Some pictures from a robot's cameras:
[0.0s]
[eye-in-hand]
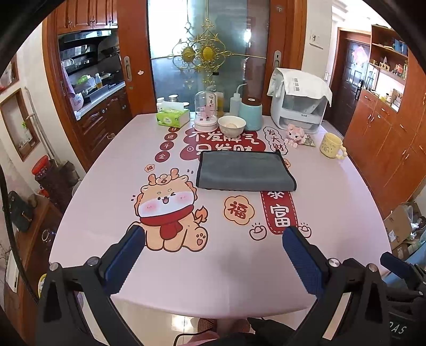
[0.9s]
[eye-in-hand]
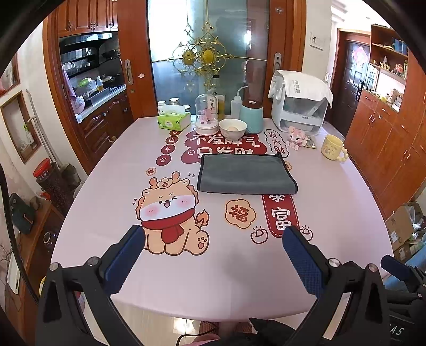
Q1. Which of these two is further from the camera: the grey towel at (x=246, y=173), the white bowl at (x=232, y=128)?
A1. The white bowl

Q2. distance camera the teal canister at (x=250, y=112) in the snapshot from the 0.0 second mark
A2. 62.9 cm

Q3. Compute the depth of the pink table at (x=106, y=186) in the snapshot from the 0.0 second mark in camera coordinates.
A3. 47.1 cm

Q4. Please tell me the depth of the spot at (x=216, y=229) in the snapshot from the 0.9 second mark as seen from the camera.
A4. 38.6 cm

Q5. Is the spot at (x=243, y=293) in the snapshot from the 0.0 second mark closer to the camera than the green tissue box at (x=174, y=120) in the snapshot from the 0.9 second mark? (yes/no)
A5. Yes

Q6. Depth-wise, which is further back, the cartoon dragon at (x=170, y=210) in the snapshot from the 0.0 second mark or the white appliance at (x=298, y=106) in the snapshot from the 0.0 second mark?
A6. The white appliance

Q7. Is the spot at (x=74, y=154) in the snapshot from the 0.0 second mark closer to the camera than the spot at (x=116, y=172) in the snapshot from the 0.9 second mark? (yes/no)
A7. No

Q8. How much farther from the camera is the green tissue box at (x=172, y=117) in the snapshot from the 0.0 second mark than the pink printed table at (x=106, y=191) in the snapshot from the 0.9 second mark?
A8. 21.0 cm

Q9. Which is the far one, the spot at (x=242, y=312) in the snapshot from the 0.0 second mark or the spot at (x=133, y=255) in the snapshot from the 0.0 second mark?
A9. The spot at (x=242, y=312) in the snapshot from the 0.0 second mark

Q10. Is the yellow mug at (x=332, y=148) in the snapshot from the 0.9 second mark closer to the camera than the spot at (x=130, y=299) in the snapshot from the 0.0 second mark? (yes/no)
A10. No

